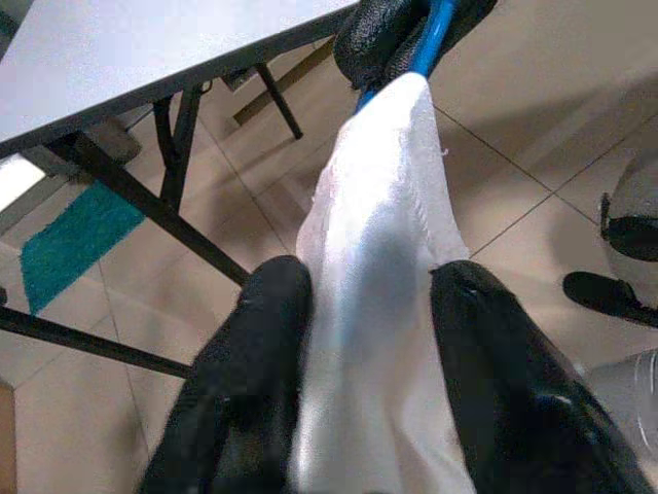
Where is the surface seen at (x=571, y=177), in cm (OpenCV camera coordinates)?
(52.0, -15.3, 89.8)

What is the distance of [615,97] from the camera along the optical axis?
3.048 ft

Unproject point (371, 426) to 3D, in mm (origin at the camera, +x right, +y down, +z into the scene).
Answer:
(8, 33, 78)

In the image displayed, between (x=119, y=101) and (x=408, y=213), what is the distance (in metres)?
0.334

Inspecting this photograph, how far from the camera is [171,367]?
2.207ft

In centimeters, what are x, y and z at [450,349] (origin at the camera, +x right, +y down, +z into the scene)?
(2.3, 1.9, 8.0)

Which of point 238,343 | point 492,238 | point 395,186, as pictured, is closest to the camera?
point 238,343

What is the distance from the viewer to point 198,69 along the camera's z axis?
318 mm

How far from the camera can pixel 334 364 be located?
0.253ft

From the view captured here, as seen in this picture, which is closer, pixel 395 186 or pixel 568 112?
pixel 395 186

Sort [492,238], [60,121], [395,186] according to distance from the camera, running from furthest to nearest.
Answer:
[492,238], [60,121], [395,186]

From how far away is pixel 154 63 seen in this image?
0.340 m

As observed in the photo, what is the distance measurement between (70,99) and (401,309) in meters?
0.395

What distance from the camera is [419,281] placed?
0.098m

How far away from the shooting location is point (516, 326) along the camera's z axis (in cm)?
6.8

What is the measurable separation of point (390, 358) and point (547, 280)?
84.8cm

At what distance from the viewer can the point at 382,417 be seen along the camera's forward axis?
0.082 meters

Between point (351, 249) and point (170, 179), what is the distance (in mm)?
651

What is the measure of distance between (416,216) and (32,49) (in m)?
0.538

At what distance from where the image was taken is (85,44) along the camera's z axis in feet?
1.342

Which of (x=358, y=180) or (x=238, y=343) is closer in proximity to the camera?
(x=238, y=343)
